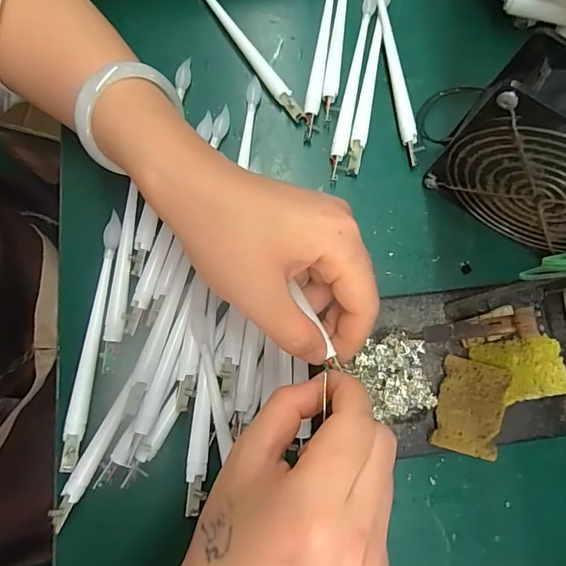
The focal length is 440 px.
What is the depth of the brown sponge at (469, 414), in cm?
27.4
